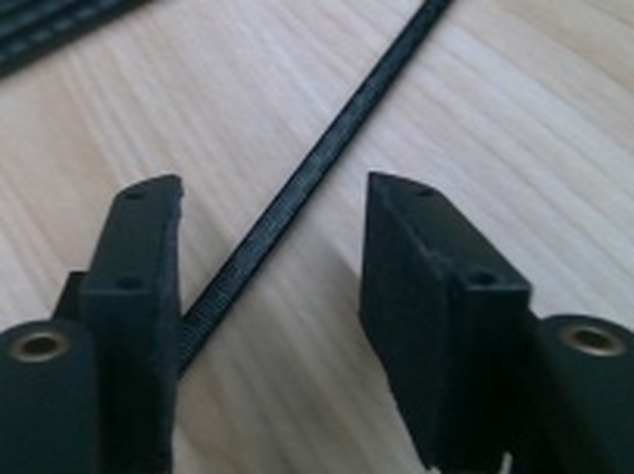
estimated depth of the spot at (x=495, y=210) (centimeters)	12.3
camera-to-spot at (x=160, y=98) distance (centimeters)	12.4
the spot at (x=113, y=285) vs the spot at (x=248, y=138) farther	spot at (x=248, y=138)
the spot at (x=401, y=82) ↔ the spot at (x=495, y=210) distance (centimeters)	3.0
depth of the spot at (x=229, y=319) (centimeters)	11.1
